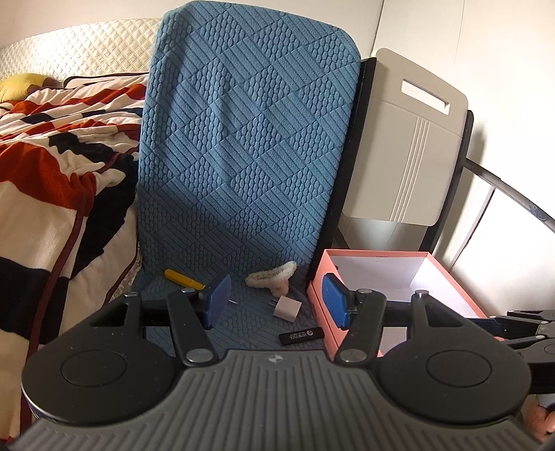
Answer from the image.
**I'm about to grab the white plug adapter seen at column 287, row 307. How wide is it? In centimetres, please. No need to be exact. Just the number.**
4

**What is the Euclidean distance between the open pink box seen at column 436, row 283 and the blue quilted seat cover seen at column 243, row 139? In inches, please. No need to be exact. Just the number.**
21

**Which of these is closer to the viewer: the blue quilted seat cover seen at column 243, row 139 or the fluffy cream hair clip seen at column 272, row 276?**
blue quilted seat cover

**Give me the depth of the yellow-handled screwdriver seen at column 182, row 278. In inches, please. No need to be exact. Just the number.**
19

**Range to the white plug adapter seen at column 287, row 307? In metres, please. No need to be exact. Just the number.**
0.47

